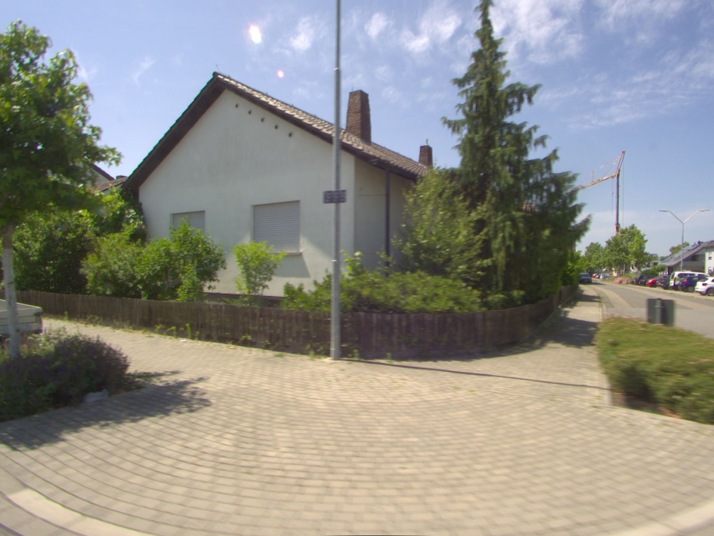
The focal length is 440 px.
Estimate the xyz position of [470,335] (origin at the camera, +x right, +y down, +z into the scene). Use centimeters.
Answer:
(199, 113, 756)

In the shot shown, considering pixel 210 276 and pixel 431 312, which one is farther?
pixel 210 276

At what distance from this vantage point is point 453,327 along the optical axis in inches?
293

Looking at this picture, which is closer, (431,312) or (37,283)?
(431,312)

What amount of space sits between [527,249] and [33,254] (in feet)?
50.8

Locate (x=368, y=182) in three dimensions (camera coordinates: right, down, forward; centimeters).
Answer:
(30, -205, 1099)

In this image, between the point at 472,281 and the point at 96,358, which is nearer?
the point at 96,358

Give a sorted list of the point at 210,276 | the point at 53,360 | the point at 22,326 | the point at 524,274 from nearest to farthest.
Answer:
the point at 53,360 → the point at 22,326 → the point at 524,274 → the point at 210,276

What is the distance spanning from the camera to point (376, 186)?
11311 millimetres

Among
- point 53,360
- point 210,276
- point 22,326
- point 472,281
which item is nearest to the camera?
point 53,360

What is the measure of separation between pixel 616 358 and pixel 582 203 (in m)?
6.50

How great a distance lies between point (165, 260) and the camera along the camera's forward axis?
11.2m

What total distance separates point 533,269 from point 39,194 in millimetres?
9031

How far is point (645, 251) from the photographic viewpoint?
68675 millimetres

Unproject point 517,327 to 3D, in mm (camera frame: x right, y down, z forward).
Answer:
(3178, 1118, 8497)

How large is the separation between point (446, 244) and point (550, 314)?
5995mm

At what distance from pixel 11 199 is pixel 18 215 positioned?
609 mm

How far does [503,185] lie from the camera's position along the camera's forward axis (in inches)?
388

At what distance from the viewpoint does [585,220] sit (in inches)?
444

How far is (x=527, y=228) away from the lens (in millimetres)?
9960

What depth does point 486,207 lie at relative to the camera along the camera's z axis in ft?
30.2

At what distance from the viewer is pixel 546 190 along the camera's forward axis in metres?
11.2

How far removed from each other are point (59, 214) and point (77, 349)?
222 cm
